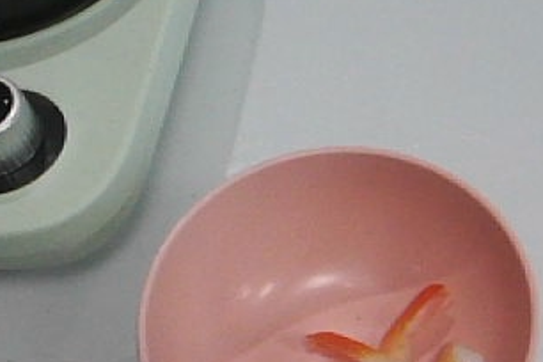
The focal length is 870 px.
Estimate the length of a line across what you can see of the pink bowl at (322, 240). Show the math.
Actual size ≈ 13.2 cm
Opposite edges: (139, 326), (535, 326)
Size in pixels = 535 - 139 = 396 px
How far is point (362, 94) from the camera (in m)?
0.418
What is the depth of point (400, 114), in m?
0.412
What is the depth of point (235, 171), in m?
0.400
